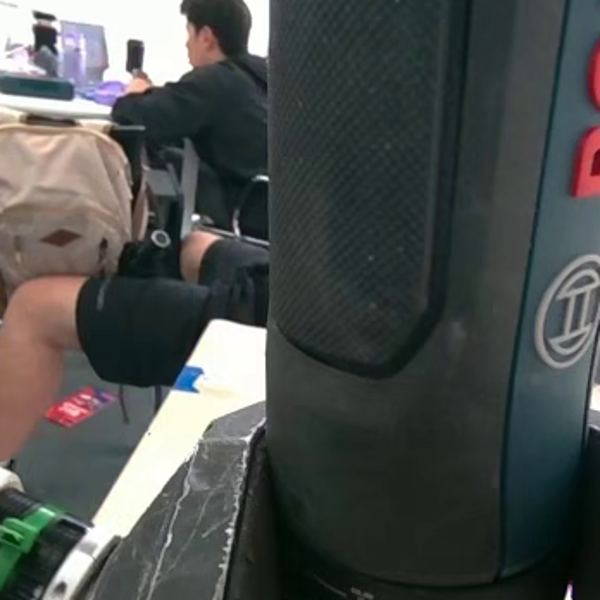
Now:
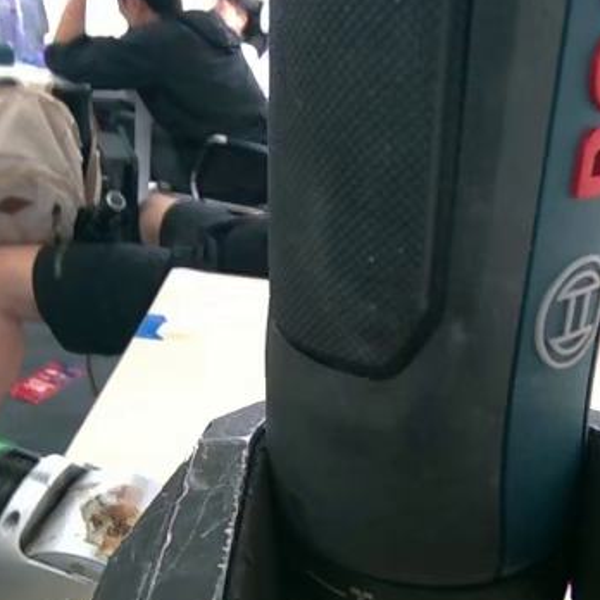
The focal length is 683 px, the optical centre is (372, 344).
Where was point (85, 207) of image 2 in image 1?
[131, 242]
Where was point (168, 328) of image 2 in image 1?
[204, 382]
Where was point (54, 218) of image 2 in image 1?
[100, 251]
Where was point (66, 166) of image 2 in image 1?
[116, 203]
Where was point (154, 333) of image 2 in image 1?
[190, 386]
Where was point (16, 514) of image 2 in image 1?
[63, 585]
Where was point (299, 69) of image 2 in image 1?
on the gripper
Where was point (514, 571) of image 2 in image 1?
on the gripper
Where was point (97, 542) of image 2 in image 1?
out of view
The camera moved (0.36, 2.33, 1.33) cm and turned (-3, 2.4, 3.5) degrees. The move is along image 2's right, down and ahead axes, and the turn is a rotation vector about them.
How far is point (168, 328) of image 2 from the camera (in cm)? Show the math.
In image 1: (204, 382)
Lens distortion: small
With the camera's turn undone = (204, 382) rotated by (3, -2.4, -3.5) degrees = (175, 358)
Disparity in y = 358 - 328 = 30 px
Pixels from centre = 358 - 344 = 14 px
Depth = (focal length × move down - pixels from centre × move ahead) / disparity = (683 × 2.33 - 14 × 1.33) / 30 = (1591.39 - 18.62) / 30 = 1572.77 / 30 = 52.4 cm
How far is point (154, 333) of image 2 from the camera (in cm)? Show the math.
In image 1: (190, 386)
Lens distortion: small
With the camera's turn undone = (190, 386) rotated by (3, -2.4, -3.5) degrees = (161, 363)
Disparity in y = 363 - 333 = 30 px
Pixels from centre = 363 - 344 = 19 px
Depth = (focal length × move down - pixels from centre × move ahead) / disparity = (683 × 2.33 - 19 × 1.33) / 30 = (1591.39 - 25.27) / 30 = 1566.12 / 30 = 52.2 cm
